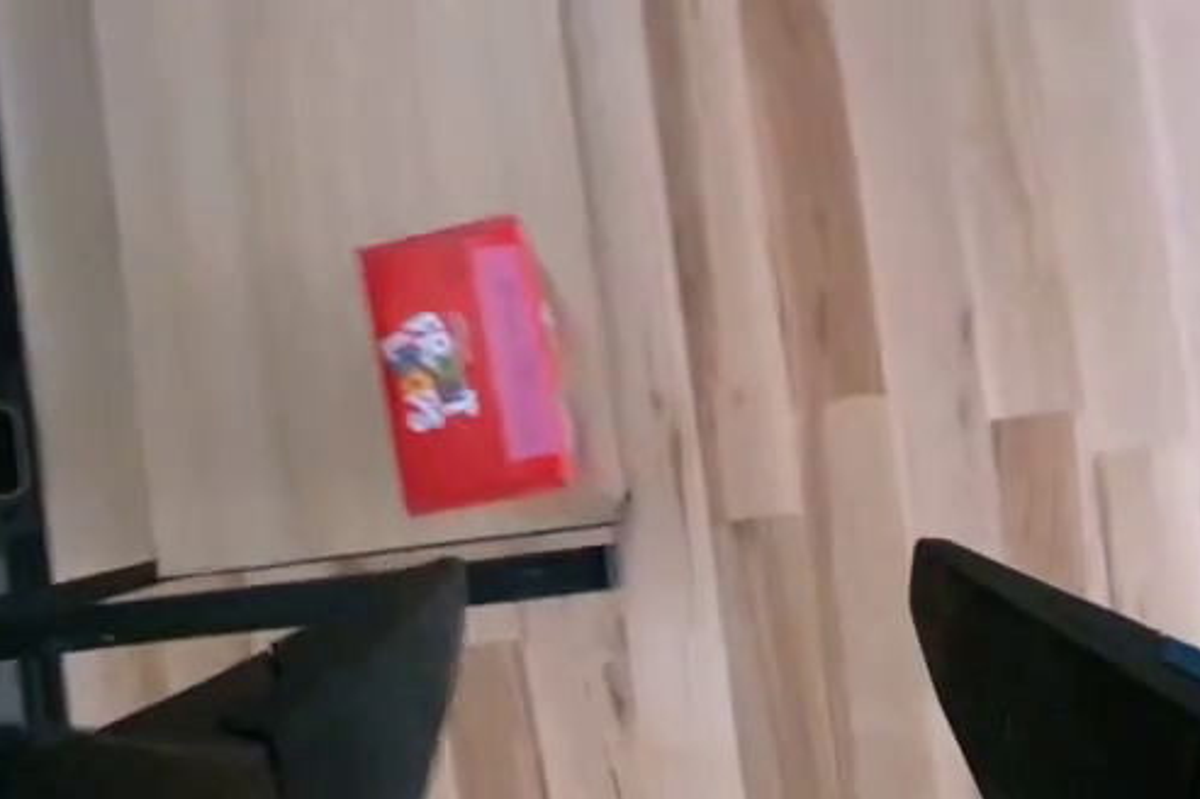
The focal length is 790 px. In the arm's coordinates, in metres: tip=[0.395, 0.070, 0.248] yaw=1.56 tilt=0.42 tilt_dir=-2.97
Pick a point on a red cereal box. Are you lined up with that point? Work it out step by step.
Red cereal box: at (463, 330)
Spot straight below the gripper: (683, 509)
Gap right in the image ≈ -0.057 m
Gap up in the image ≈ 0.051 m
Image right, in the arm's axes = (cos(yaw), sin(yaw)) = (cos(1.56), sin(1.56)) = (0.011, 1.000)
Image up, in the arm's axes = (-sin(yaw), cos(yaw)) = (-1.000, 0.011)
Move = gap right × image right + gap up × image up = -0.057 × (0.011, 1.000) + 0.051 × (-1.000, 0.011) = (-0.052, -0.056) m
New position = tip + move = (0.395, 0.070) + (-0.052, -0.056) = (0.343, 0.014) m
Distance to move = √((-0.052)² + (-0.056)²) = 0.076 m
Lined up (within 0.02 m)? 0.076 ≥ 0.02, so no
